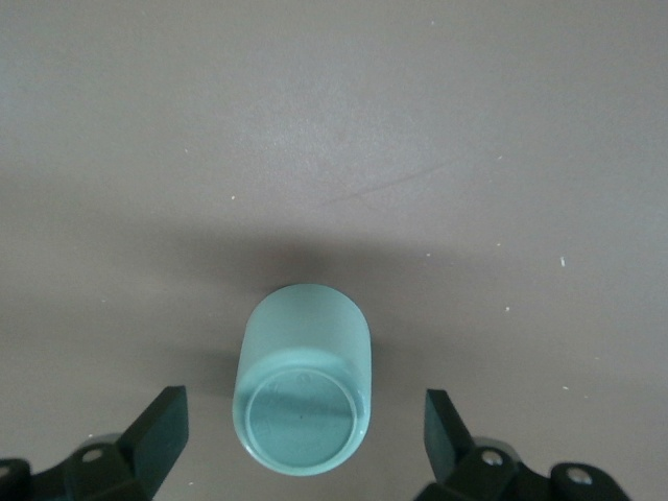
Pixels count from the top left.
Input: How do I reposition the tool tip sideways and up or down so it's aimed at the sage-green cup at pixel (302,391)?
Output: 3mm left; 5mm up.
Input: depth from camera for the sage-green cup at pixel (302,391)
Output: Approx. 160mm.
